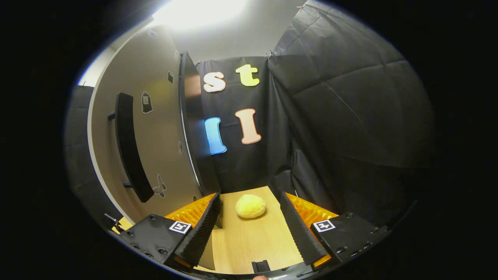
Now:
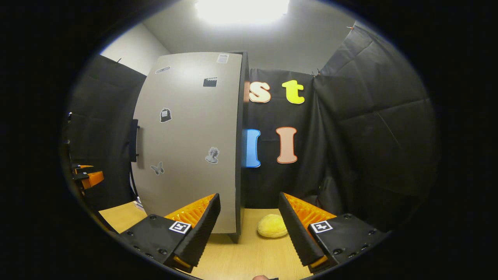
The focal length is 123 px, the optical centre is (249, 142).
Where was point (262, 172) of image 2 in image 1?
[229, 155]
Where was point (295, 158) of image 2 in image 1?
[258, 137]
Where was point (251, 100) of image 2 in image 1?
[206, 91]
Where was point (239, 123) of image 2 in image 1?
[184, 117]
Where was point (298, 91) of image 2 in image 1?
[253, 73]
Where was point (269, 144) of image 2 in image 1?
[231, 128]
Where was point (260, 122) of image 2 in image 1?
[219, 109]
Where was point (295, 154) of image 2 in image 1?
[258, 133]
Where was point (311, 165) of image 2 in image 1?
[276, 141]
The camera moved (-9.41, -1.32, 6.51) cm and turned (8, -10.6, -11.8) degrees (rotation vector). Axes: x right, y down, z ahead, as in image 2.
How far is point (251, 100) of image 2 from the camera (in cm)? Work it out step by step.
In image 1: (206, 91)
Lens distortion: too large to triangulate
Depth ~ 91.8 cm
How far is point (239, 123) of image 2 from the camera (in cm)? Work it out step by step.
In image 1: (184, 117)
Lens distortion: too large to triangulate
Depth ~ 33.1 cm
